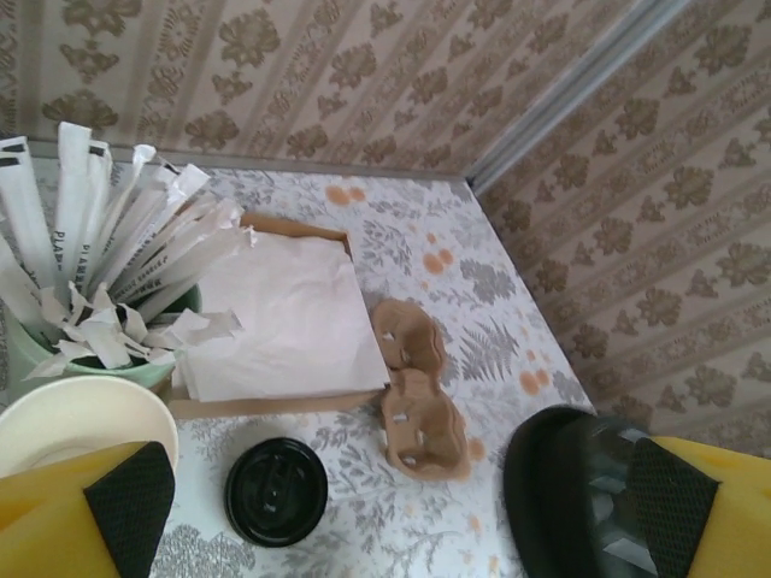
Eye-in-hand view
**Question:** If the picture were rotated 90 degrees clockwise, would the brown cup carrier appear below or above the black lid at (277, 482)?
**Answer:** below

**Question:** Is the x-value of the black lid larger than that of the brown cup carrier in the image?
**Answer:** no

